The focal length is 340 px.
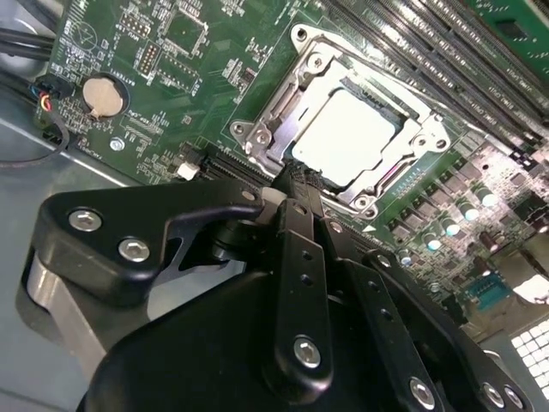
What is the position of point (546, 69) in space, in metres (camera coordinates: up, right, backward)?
(0.063, 0.128, -0.157)

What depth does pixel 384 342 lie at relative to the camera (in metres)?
0.073

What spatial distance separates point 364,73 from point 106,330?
0.151 m

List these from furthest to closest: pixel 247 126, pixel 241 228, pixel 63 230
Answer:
pixel 247 126 → pixel 241 228 → pixel 63 230

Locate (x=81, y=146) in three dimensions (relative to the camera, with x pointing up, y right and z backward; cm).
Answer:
(3.3, -10.8, -19.2)

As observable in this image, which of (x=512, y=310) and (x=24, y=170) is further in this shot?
(x=512, y=310)

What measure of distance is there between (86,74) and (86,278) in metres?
0.143

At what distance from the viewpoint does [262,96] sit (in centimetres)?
17.3

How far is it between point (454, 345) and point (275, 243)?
0.180 feet

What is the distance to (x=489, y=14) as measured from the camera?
0.452 feet

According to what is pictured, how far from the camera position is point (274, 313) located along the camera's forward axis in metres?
0.069

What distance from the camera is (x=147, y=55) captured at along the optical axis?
0.537ft

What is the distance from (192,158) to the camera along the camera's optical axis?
174 millimetres

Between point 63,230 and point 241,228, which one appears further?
point 241,228

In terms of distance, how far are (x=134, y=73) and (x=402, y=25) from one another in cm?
12.9

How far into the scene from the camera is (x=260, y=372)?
62mm

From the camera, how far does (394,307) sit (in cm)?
8.8
